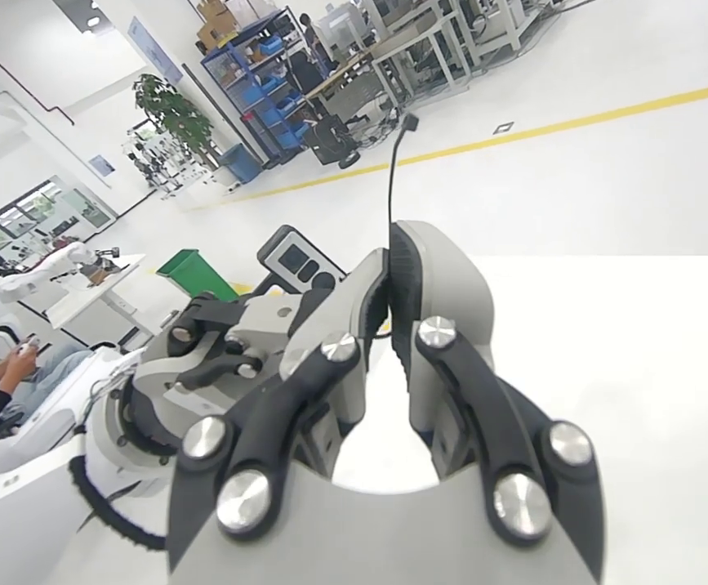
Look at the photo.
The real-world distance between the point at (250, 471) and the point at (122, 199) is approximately 7.5 m.
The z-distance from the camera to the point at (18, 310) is 2.3 m.
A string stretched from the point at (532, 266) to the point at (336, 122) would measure 3.6 m.
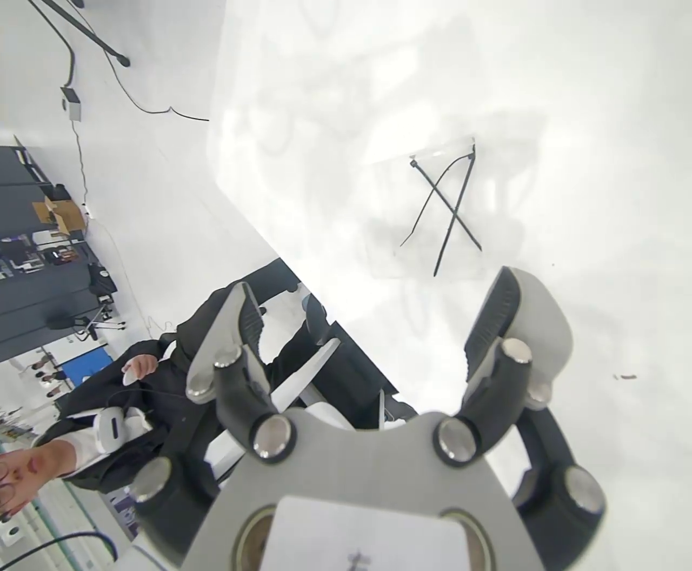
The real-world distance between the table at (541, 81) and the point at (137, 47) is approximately 2.2 m.
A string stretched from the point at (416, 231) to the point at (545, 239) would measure 0.1 m.
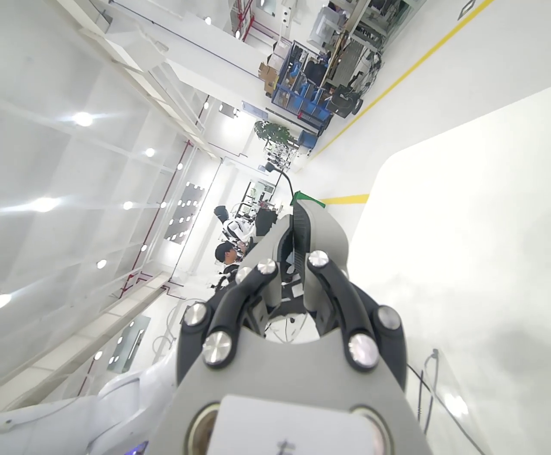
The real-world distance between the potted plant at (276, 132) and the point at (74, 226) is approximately 5.2 m.
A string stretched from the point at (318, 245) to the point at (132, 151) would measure 6.8 m.
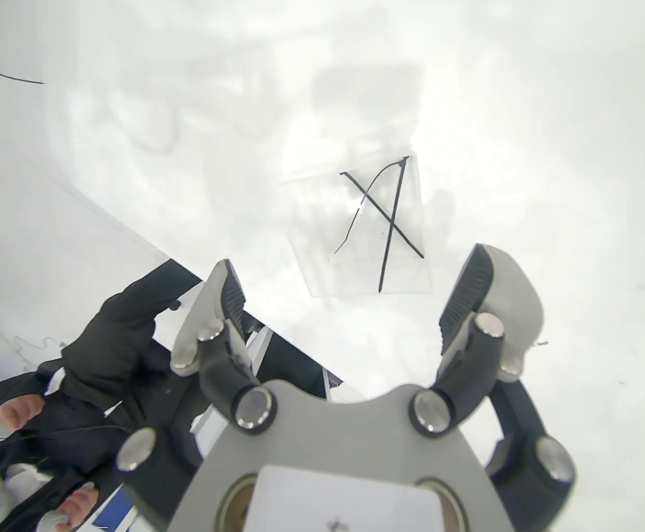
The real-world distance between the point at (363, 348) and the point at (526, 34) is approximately 0.3 m.
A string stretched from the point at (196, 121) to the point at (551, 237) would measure 0.3 m.
